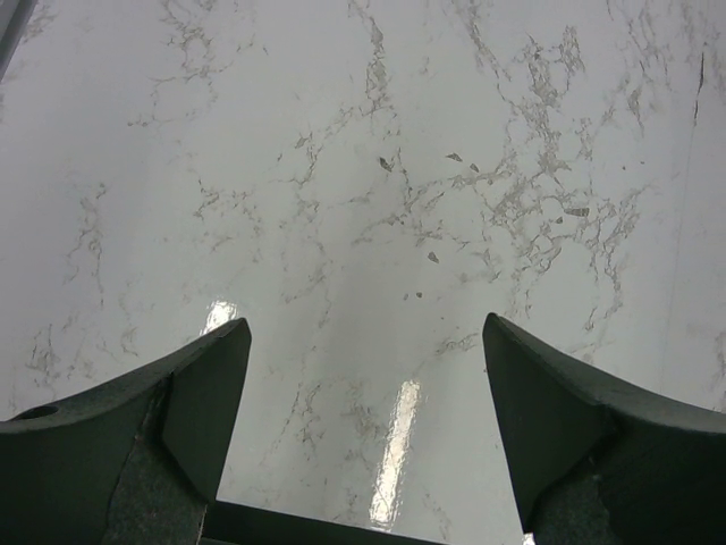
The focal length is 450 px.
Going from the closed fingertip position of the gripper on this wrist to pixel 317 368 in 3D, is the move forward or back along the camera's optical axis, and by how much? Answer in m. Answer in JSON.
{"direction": "forward", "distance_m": 0.190}

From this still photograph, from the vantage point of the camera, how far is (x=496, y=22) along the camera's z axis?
1.356 ft

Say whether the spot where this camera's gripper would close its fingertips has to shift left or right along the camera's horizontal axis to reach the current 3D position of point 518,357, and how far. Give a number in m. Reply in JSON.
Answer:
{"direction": "right", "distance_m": 0.040}

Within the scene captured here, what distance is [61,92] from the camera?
1.071 feet

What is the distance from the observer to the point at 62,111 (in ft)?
1.065

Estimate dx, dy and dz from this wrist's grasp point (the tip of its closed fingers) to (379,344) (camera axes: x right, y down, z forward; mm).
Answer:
(10, 37, 203)

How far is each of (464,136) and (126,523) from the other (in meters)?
0.376

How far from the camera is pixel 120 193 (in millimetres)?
326

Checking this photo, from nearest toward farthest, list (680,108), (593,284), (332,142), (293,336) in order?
1. (293,336)
2. (332,142)
3. (593,284)
4. (680,108)

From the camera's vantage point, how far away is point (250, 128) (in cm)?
35.2

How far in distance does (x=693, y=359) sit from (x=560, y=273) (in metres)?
0.157

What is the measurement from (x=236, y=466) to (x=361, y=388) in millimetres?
106

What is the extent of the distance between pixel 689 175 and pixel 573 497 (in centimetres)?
47.1

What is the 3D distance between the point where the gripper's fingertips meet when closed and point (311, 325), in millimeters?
199

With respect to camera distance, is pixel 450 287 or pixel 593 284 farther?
pixel 593 284

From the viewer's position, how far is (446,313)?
0.366m

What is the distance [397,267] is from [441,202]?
6.9 centimetres

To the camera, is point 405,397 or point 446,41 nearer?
point 405,397

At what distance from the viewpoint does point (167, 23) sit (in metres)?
0.349

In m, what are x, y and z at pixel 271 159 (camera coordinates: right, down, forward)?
(-0.078, -0.091, 0.353)

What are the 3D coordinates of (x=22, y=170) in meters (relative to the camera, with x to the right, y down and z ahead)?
(-0.249, -0.074, 0.314)

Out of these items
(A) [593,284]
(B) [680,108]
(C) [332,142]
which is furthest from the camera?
(B) [680,108]

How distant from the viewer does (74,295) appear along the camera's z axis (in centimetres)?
31.1

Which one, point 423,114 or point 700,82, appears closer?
point 423,114

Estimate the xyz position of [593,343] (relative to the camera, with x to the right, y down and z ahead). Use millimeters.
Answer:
(199, 61, 391)

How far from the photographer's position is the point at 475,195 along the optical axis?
385 mm

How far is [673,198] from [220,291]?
429 mm
